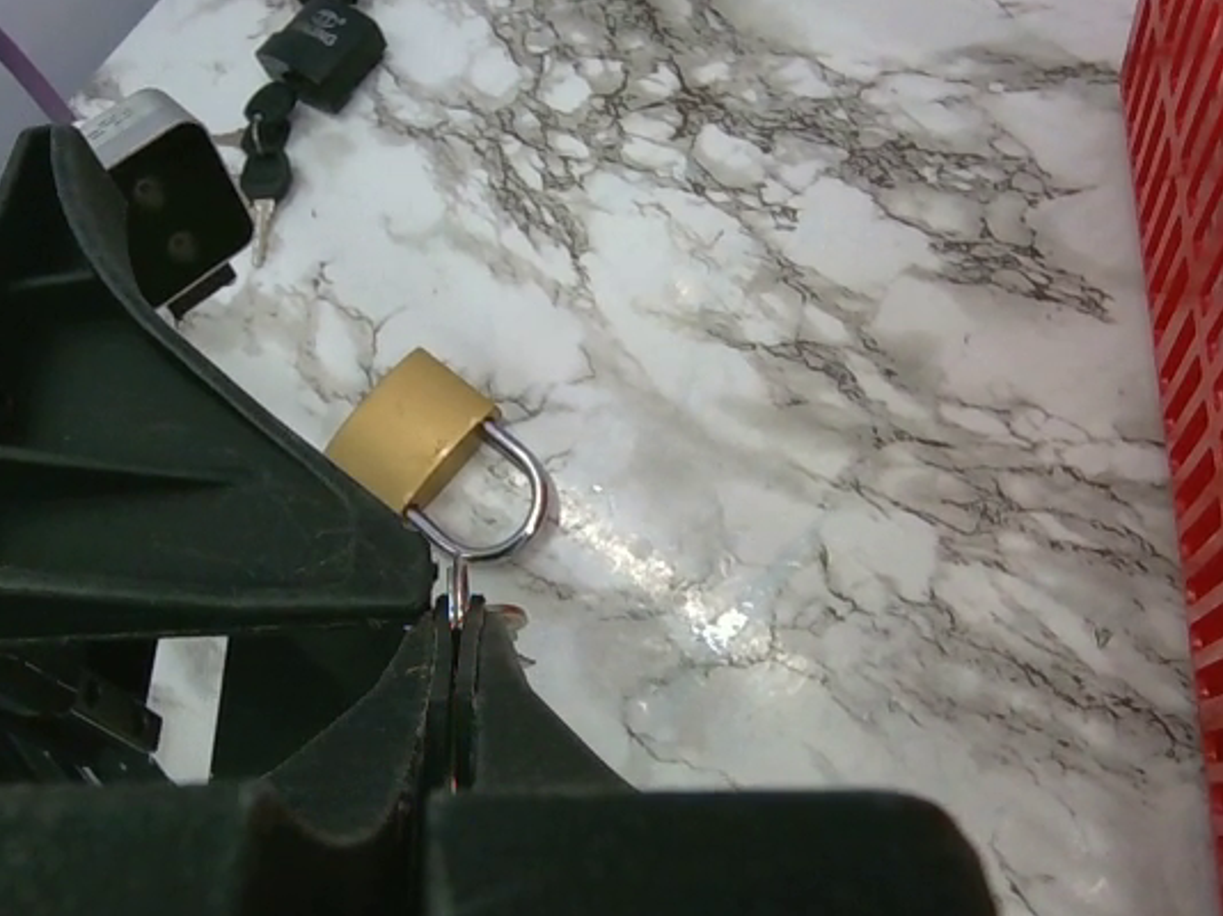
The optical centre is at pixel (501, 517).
[request] Please provide the camera-relative position of the key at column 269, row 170 as an (x, y, z) triple in m, using the convention x right, y down, z forward.
[reply] (-0.120, -0.180, 0.464)
